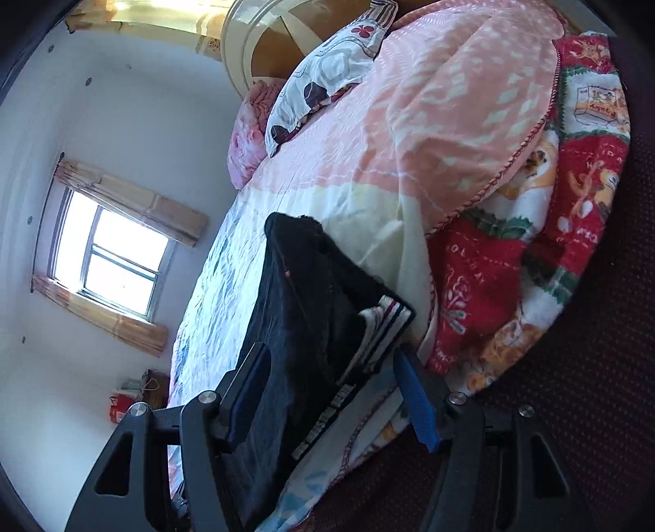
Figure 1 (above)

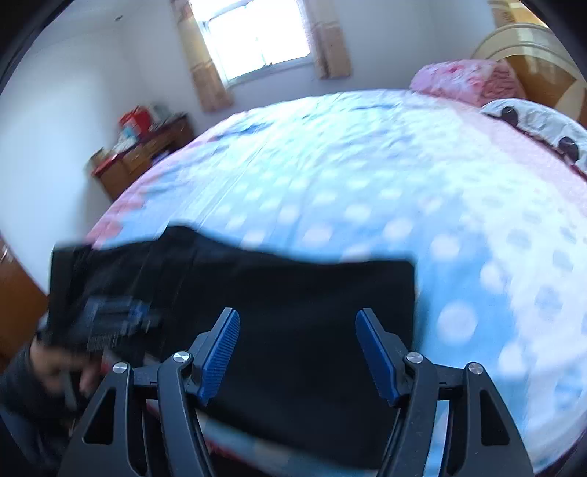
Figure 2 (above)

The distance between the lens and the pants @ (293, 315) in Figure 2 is 17.7 cm.
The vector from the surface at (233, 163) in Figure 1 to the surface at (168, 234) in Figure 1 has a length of 122.2 cm.
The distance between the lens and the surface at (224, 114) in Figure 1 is 178.5 cm.
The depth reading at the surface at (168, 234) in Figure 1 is 190.4 cm.
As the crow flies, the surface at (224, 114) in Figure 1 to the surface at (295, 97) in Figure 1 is 187.5 cm.
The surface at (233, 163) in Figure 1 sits 116.1 cm from the camera.
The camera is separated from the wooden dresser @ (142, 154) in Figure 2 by 158.6 cm.
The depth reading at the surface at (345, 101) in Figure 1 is 35.9 cm.
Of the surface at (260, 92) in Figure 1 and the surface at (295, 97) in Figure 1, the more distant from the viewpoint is the surface at (260, 92) in Figure 1.
